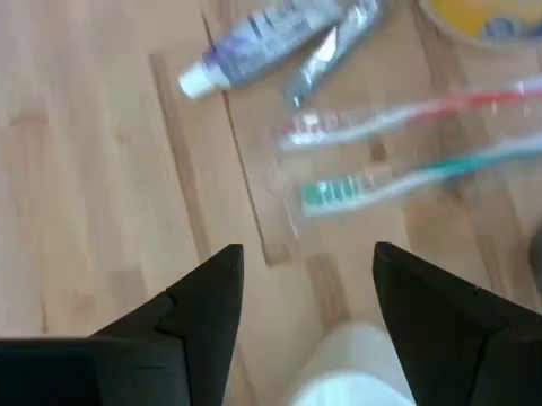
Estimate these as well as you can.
At what distance from the camera does the green-handled toothbrush at column 453, row 169 appear?

19.9 cm, roughly.

Which one is more distant from the lens: the spot at column 217, row 293 or the red-handled toothbrush at column 436, row 109?

Probably the red-handled toothbrush at column 436, row 109.

Estimate, in the real 3D scene, the distance from the spot at column 108, row 24 to the red-handled toothbrush at column 436, row 109.

~21.9 cm

Any idea how far the spot at column 23, row 120 is from the green-handled toothbrush at column 453, row 169?

Approximately 29.2 cm.

